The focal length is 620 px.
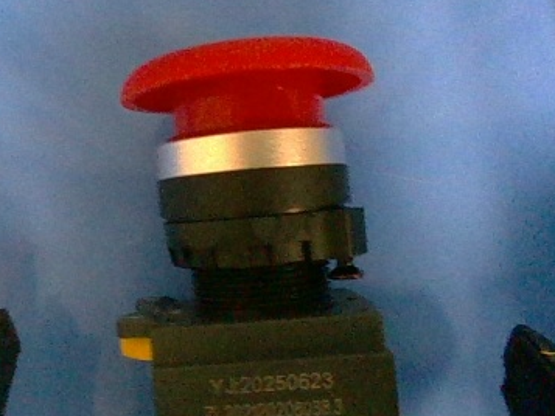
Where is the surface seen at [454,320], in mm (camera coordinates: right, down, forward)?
(32, 21, 119)

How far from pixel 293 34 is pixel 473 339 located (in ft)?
0.217

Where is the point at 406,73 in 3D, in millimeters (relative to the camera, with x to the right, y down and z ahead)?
(24, -26, 123)

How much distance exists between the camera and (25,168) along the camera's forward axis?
0.114 m

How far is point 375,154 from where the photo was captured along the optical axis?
12.1 cm

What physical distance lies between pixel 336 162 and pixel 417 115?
0.123 ft

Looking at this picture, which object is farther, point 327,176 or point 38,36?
point 38,36

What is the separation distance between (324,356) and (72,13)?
0.268ft

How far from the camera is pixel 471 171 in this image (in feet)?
0.401

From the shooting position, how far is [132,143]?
116 mm

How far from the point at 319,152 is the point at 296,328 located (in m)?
0.025

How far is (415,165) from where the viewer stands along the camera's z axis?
0.121 metres

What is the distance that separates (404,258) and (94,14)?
0.076 meters

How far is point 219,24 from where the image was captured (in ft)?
0.395

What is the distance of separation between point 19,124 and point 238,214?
0.056 m

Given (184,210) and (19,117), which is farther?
(19,117)

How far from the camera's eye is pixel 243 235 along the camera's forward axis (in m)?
0.086

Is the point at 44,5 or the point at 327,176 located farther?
the point at 44,5

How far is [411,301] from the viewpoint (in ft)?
0.390

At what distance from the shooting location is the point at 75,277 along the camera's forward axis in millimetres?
113

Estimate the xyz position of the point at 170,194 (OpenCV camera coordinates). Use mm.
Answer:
(-16, -2, 90)
